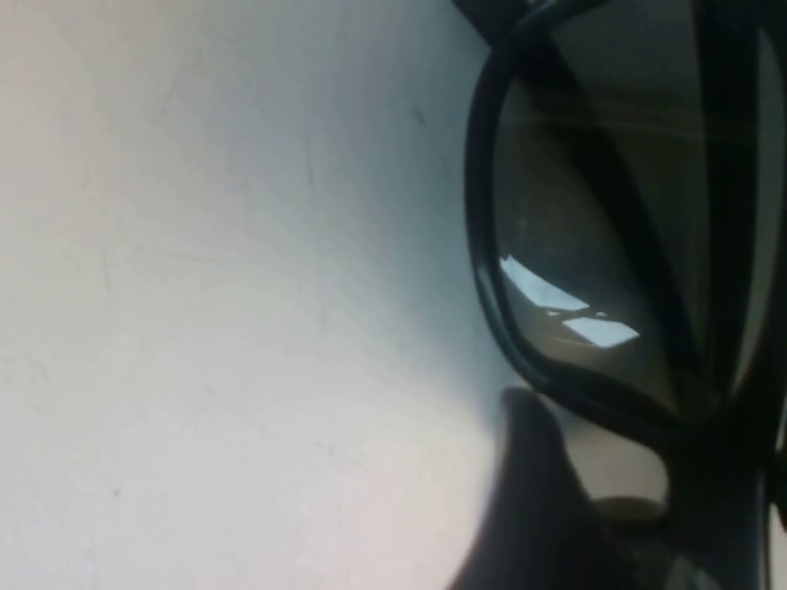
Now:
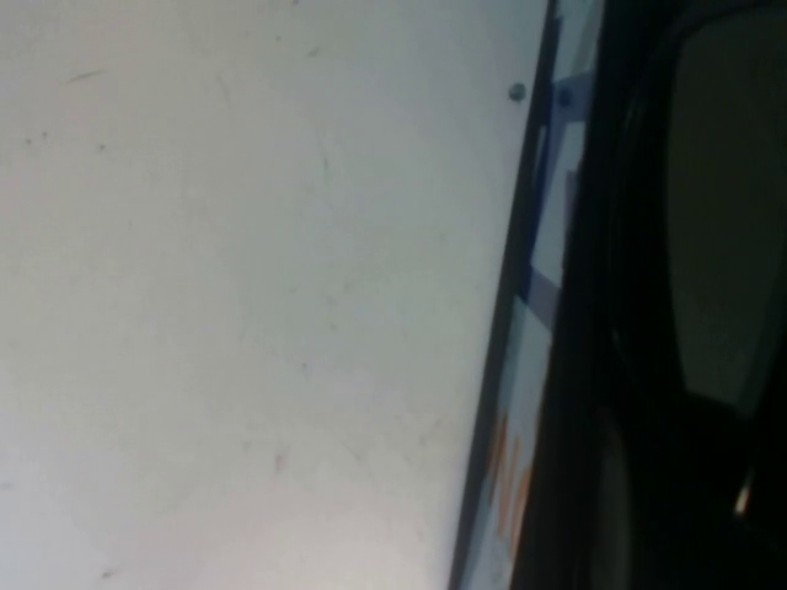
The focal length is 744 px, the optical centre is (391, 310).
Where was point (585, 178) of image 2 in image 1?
moved
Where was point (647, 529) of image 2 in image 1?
on the gripper
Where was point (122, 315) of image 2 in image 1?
out of view
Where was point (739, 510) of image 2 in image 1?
on the gripper
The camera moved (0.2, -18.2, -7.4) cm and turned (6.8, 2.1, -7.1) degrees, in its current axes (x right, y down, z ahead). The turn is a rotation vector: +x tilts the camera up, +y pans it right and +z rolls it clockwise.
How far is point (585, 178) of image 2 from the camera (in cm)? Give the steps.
Same point in image 1: it moved, so can't triangulate
Depth ≈ 11.8 cm
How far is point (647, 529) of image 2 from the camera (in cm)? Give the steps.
Same point in image 1: it moves with the camera, so can't triangulate
Depth ≈ 6.5 cm
